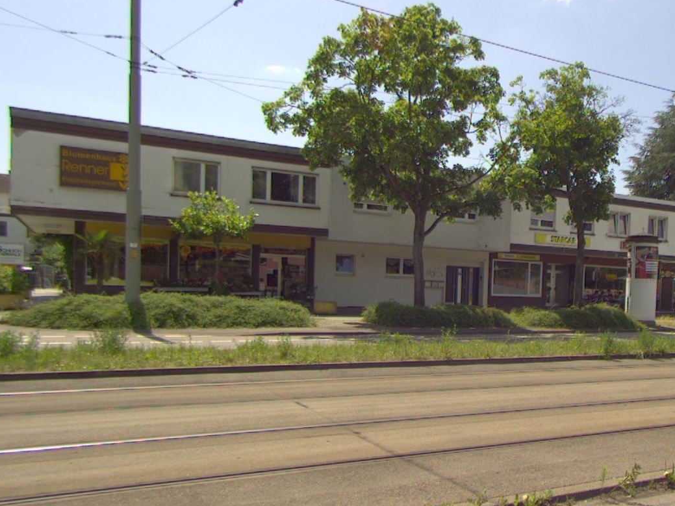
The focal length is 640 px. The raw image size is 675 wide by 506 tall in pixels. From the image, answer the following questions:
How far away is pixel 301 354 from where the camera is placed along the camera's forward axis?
36.7ft

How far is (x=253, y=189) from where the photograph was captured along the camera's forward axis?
29181 millimetres

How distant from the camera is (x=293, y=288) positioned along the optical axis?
3175 centimetres

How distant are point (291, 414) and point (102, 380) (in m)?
3.28

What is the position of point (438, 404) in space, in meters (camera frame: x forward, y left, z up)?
(7.84, -1.27, -1.82)

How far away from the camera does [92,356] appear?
33.4 ft

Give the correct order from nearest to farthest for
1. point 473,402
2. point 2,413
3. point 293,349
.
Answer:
point 2,413
point 473,402
point 293,349

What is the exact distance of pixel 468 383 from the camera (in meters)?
9.51

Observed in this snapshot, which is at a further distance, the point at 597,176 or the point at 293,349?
the point at 597,176

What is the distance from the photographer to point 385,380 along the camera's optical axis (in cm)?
964

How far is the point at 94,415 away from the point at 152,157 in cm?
2146

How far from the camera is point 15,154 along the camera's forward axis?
25.7 meters

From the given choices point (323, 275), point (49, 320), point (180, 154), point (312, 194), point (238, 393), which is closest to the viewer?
point (238, 393)

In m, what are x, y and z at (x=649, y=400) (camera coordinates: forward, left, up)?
(8.24, -4.32, -1.96)

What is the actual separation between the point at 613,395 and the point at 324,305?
18.9 m

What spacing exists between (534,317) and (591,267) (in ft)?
72.8

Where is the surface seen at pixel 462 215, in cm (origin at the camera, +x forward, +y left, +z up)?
(3247, -640, 188)

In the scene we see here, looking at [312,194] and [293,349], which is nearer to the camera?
[293,349]

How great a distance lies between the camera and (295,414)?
726cm

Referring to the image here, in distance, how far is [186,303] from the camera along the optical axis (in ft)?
67.1

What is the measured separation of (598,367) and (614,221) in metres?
27.8

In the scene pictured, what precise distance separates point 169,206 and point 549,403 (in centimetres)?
2199

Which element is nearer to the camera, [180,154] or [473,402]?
[473,402]
